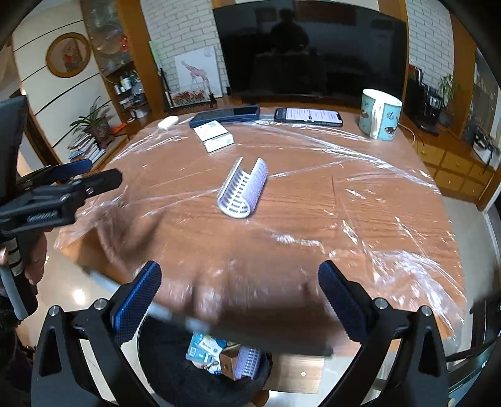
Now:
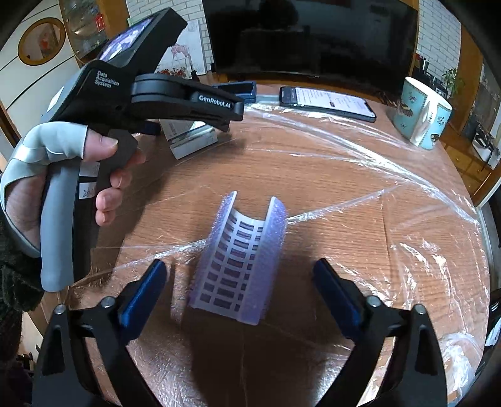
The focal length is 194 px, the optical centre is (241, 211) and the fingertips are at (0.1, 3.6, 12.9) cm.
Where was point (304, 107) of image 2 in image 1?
[290, 121]
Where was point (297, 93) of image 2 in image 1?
[287, 112]
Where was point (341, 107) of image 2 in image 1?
[316, 119]
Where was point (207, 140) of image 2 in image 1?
[227, 141]
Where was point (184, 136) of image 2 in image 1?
[213, 139]
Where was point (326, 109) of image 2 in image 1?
[305, 121]
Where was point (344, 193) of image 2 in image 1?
[305, 164]
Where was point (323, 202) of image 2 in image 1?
[291, 168]
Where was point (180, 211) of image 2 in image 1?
[210, 176]
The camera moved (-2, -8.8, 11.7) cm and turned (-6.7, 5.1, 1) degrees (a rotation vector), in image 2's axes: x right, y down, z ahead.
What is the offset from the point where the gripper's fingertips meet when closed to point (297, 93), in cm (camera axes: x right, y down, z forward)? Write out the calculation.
Same point in image 1: (287, 112)
Lens distortion: too large to triangulate
Depth ≈ 24.7 cm
Right of the camera ≈ 8.6 cm
Down from the camera ≈ -18.1 cm
Offset = (right, down, depth) - fingertips = (8.6, -18.1, 24.7) - (0.1, 3.6, 12.9) = (8.5, -21.7, 11.8) cm
Between the fingers? no
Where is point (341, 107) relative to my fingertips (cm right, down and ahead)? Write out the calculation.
Same point in image 1: (316, 119)
Lens distortion: too large to triangulate
Depth ≈ 22.1 cm
Right of the camera ≈ 14.3 cm
Down from the camera ≈ -14.9 cm
Offset = (right, down, depth) - fingertips = (14.3, -14.9, 22.1) - (0.1, 3.6, 12.9) = (14.2, -18.5, 9.2) cm
Between the fingers? no
